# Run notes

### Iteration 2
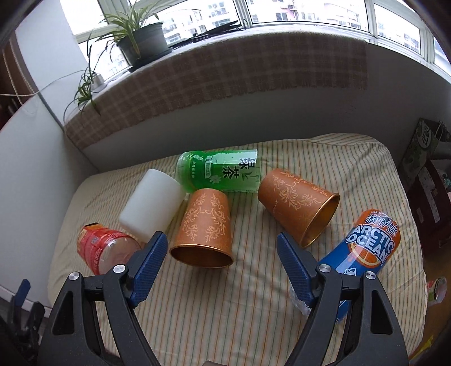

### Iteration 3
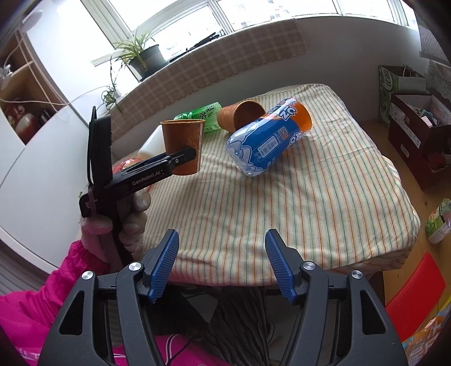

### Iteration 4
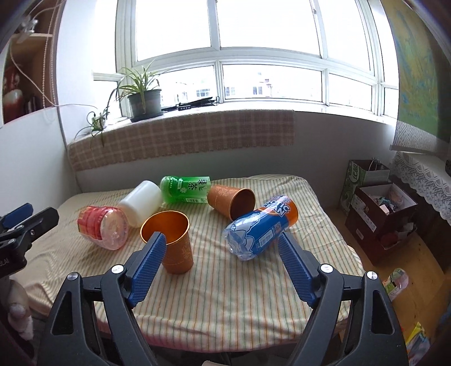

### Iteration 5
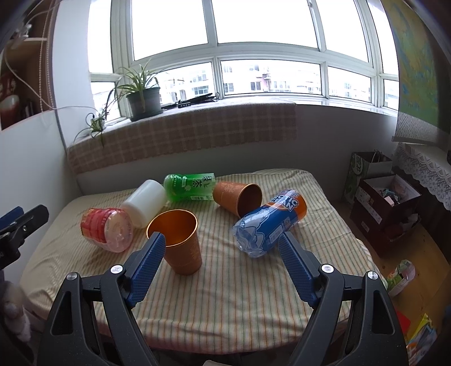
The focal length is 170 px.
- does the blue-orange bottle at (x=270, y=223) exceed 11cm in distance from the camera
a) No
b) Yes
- b
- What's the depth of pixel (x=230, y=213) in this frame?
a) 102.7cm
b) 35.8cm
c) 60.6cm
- b
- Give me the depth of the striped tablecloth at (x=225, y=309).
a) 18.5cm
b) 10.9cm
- a
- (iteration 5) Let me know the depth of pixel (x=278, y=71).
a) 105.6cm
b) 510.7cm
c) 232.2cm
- a
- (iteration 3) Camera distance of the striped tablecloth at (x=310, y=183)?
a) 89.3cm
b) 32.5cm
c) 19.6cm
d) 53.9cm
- c
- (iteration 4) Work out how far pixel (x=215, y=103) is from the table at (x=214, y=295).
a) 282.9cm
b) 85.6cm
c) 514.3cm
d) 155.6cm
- b
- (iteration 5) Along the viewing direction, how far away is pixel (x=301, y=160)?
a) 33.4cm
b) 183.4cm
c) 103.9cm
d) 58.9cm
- d
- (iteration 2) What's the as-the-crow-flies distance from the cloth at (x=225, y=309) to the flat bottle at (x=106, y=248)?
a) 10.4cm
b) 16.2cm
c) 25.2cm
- b
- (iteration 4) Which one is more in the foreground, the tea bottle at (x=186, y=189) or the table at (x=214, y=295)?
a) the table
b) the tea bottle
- a
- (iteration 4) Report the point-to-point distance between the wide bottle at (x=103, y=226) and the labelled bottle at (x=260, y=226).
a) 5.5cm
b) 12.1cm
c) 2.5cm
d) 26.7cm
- d
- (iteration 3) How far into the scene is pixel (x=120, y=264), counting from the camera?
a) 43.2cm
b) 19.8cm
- b
